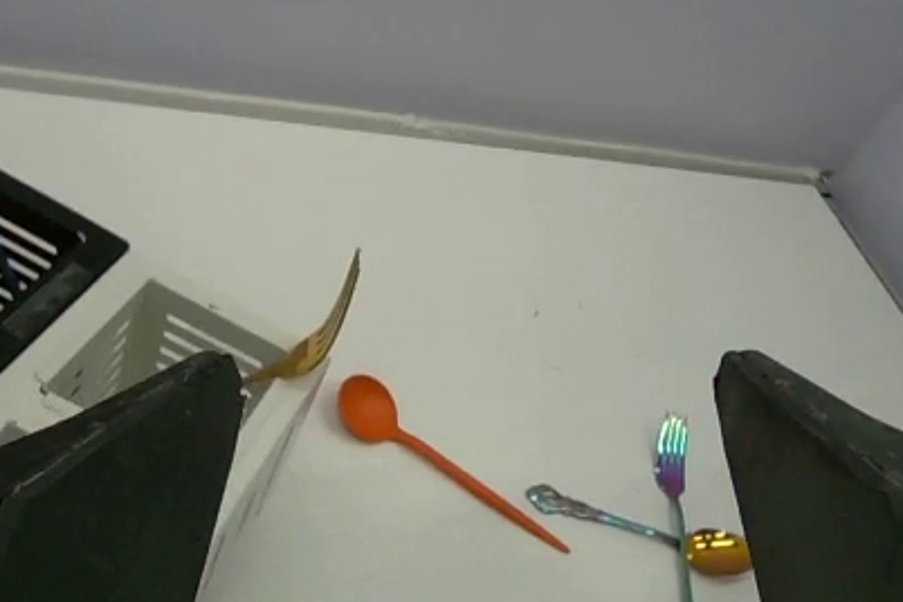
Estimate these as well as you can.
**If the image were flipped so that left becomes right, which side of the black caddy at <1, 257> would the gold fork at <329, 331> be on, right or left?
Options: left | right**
left

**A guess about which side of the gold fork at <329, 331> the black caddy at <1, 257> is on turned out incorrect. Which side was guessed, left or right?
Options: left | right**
right

